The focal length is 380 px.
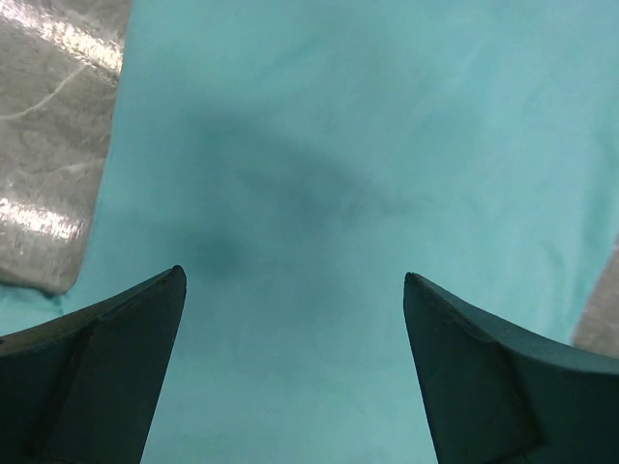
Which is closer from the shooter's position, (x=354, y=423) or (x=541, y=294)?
(x=354, y=423)

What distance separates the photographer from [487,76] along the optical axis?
25.9cm

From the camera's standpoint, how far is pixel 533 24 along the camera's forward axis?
26.0 centimetres

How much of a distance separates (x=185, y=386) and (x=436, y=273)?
0.200 metres

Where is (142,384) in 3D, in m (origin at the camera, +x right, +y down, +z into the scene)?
(-0.050, 0.045, 0.113)

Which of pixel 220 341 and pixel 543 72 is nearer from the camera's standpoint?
pixel 220 341

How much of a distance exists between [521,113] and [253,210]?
21.5 centimetres

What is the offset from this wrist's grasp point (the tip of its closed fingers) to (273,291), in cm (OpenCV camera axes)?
(-1.7, 1.9, 9.7)

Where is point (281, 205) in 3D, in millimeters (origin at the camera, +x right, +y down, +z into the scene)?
(-16, -18, 230)

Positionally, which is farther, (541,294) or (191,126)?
(541,294)

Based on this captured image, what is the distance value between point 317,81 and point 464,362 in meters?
0.174

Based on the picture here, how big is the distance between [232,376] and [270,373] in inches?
1.06

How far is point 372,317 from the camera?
0.286m

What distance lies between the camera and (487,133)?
0.900 feet

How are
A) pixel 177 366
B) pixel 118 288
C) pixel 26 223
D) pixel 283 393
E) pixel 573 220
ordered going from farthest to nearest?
pixel 573 220 → pixel 283 393 → pixel 177 366 → pixel 118 288 → pixel 26 223

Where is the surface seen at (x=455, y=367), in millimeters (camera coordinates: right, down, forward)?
(38, 34, 97)

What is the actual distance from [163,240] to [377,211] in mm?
137

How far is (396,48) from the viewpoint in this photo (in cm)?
22.7

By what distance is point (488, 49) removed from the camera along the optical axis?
9.93 inches

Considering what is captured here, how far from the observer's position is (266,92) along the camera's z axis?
0.675 feet

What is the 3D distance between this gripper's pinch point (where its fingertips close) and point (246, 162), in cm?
9.1

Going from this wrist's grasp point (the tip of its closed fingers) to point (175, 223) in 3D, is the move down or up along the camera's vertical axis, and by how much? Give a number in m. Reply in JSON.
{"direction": "up", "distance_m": 0.024}

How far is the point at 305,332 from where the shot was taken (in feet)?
0.871

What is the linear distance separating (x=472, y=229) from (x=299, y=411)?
195mm

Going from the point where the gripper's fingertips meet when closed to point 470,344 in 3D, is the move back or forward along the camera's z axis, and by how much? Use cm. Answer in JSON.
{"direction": "back", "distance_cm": 6.1}

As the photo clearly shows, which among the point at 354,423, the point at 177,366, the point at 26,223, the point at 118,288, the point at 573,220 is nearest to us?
the point at 26,223

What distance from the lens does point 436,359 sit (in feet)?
0.362
